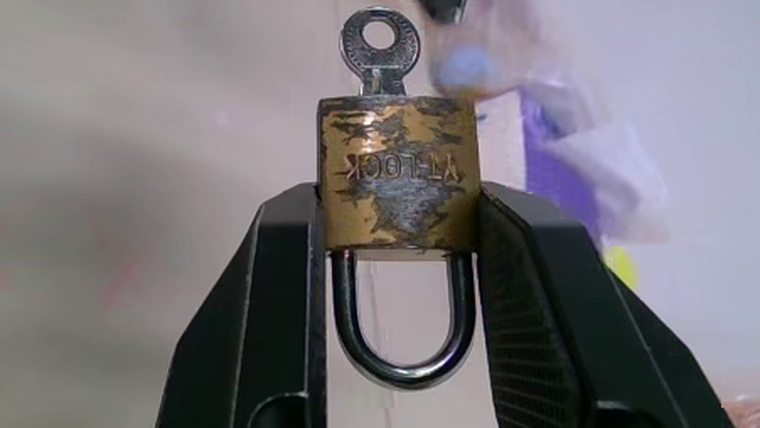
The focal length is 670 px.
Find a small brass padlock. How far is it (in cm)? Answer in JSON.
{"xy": [400, 165], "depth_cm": 9.6}
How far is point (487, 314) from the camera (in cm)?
9.0
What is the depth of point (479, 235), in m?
0.097
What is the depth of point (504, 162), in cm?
41.0
